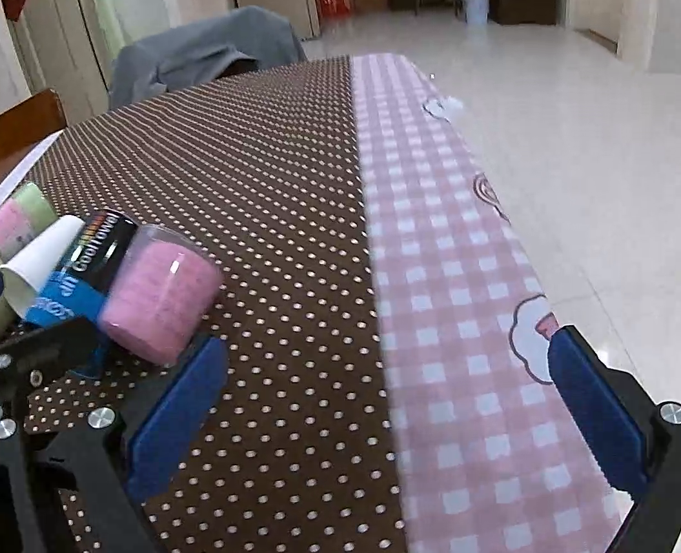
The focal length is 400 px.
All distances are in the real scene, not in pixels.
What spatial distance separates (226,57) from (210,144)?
46.5 cm

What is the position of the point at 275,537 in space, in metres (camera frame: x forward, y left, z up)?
(0.158, 0.034, -0.125)

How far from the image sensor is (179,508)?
0.171 m

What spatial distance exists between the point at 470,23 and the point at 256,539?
12.686 ft

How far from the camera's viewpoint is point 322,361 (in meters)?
0.219

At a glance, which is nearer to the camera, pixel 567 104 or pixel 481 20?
pixel 567 104

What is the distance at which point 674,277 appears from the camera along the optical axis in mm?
955

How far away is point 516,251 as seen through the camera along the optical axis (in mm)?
246

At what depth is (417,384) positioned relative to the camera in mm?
201

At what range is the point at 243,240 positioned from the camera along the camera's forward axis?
30.1 cm

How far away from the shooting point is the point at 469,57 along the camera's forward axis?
7.671 ft

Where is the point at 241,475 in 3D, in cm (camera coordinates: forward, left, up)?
(18.2, 5.2, -10.2)

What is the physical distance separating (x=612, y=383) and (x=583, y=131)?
1963mm

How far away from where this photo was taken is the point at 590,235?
3.769ft

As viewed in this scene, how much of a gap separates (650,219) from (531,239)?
20.32 inches

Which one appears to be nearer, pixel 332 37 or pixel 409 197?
pixel 409 197

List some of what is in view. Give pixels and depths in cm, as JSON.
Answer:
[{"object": "tiled floor", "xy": [676, 182], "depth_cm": 121.2}, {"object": "pink cup", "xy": [160, 299], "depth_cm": 21.1}, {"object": "pink checked cloth", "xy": [450, 338], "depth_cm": 21.5}]

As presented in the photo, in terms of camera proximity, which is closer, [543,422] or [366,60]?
[543,422]
